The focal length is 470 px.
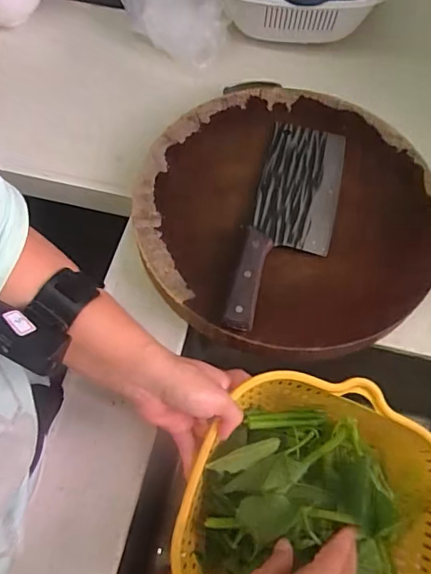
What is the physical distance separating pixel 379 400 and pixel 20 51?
710mm

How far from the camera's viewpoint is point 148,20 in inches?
27.90

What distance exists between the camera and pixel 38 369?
0.336 metres

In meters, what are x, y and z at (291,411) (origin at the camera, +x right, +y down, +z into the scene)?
(0.079, 0.130, 0.487)

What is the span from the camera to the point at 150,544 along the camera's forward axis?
0.543 meters

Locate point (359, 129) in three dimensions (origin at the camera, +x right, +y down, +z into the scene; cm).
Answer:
(19.0, -20.8, 61.2)

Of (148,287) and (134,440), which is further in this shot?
(148,287)

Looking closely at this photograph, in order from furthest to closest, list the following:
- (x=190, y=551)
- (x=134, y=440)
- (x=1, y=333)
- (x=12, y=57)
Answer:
(x=12, y=57) > (x=134, y=440) > (x=190, y=551) > (x=1, y=333)

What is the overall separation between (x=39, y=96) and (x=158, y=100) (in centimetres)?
18.2

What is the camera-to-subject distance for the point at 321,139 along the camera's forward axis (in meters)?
0.600

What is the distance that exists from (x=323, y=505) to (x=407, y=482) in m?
0.113

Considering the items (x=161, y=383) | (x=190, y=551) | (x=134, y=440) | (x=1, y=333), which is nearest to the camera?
(x=1, y=333)

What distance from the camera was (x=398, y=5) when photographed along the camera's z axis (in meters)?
0.857

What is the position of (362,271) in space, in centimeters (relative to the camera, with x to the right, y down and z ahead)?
(16.1, -1.7, 50.9)

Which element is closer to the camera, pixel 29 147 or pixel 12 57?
pixel 29 147

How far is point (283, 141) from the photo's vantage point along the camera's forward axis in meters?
0.599

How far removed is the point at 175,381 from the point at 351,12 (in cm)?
57.9

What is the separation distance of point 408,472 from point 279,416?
13.7 cm

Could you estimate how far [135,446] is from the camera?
1.532 feet

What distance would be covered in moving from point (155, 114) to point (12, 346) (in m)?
0.421

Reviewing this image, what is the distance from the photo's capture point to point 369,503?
15.53 inches

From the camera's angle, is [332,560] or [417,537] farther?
[417,537]

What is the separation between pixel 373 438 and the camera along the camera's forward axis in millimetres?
488
